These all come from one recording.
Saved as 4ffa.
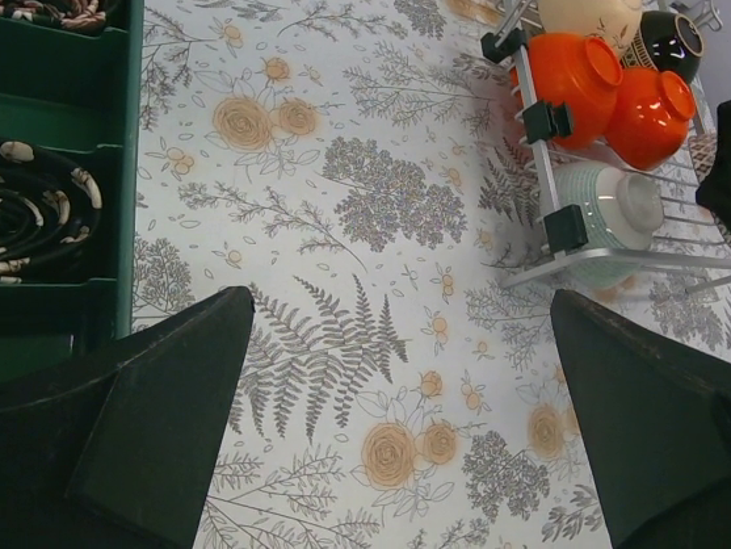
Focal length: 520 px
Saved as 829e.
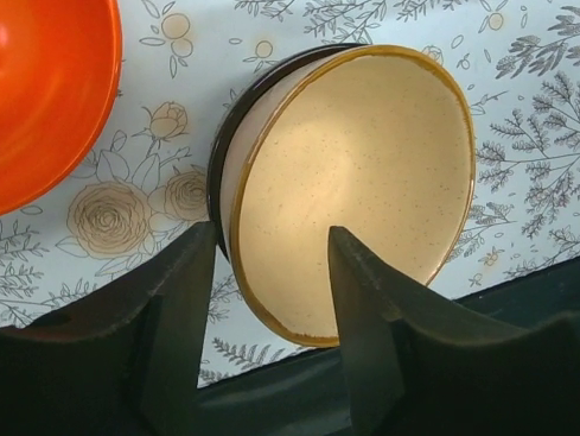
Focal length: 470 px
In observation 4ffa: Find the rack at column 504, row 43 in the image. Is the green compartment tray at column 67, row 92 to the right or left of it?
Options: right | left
left
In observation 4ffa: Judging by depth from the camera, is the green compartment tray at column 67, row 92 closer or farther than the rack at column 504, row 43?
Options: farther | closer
closer
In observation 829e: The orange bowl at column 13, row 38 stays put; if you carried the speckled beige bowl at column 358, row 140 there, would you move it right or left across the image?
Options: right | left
left
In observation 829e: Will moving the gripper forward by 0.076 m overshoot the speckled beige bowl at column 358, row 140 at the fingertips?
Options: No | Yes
Yes
